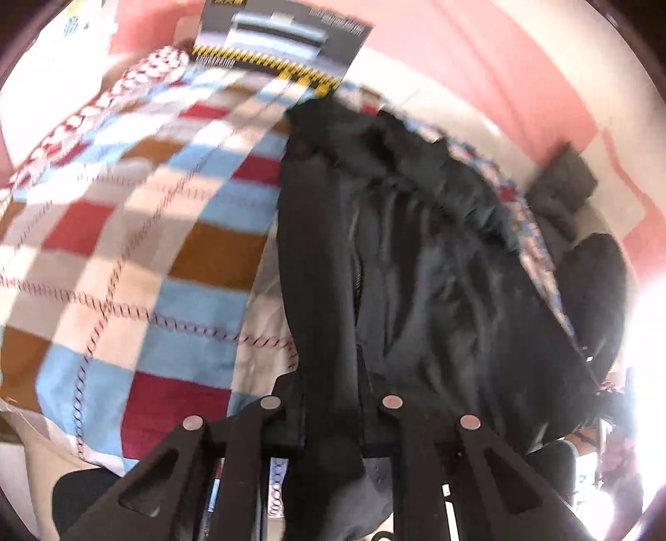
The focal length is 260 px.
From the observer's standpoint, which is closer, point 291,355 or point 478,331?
point 291,355

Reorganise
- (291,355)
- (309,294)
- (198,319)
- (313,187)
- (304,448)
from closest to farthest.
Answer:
1. (304,448)
2. (309,294)
3. (198,319)
4. (291,355)
5. (313,187)

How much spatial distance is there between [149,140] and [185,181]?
0.397ft

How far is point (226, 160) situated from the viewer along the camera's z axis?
28.4 centimetres

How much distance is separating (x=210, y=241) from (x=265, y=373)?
0.127 metres

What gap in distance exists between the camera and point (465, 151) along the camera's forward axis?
2.548ft

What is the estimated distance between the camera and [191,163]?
0.842 ft

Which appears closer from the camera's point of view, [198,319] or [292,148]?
[198,319]

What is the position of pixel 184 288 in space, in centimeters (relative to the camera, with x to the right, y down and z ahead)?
(-11.6, 0.1, 18.3)

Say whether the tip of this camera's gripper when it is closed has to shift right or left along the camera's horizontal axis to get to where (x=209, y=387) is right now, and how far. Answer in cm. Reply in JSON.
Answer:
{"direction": "left", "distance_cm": 8.4}

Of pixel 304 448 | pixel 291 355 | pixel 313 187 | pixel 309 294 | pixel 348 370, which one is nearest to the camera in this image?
pixel 304 448

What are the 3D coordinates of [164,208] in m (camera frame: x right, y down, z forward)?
(-0.165, -0.078, 0.209)

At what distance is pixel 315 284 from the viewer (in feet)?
0.484

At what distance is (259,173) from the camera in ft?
0.969

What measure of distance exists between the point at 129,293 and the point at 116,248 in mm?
51

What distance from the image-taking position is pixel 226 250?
0.714ft

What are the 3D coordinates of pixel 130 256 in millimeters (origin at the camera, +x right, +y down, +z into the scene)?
(-172, -26, 172)

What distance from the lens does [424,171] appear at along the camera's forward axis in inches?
13.93

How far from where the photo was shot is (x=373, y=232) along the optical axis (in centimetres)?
27.4

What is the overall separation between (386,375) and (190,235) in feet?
0.694

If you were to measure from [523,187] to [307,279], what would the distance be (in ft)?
4.293

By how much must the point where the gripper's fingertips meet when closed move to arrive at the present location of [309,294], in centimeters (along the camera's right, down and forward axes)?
(-1.1, -3.1, 1.4)

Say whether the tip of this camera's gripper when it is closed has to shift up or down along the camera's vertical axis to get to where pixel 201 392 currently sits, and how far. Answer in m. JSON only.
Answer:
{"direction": "down", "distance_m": 0.039}

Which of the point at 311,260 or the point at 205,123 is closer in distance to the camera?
the point at 311,260

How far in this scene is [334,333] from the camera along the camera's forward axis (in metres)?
0.123

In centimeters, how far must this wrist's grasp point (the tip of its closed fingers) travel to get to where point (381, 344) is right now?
9.0

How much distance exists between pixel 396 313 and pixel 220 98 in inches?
19.34
